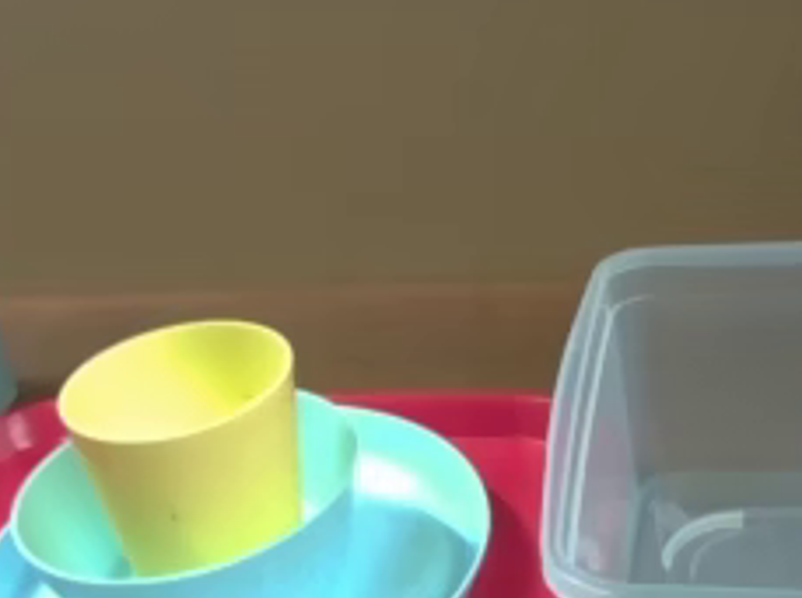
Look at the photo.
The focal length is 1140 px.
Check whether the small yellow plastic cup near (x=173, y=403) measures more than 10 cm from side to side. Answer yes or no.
no
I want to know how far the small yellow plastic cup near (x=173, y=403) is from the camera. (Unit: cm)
In this image, the depth of the small yellow plastic cup near (x=173, y=403) is roughly 37.3 cm.
